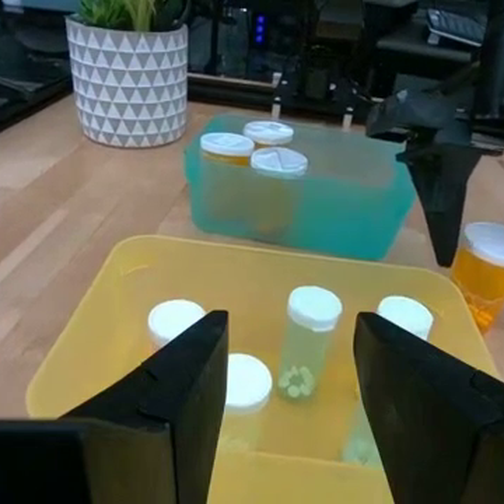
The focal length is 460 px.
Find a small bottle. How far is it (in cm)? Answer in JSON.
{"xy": [314, 305], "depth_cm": 22.6}
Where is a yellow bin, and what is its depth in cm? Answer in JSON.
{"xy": [237, 279], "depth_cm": 26.5}
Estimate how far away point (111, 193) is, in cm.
43.8
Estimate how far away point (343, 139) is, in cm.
44.5
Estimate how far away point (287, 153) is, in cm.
38.4
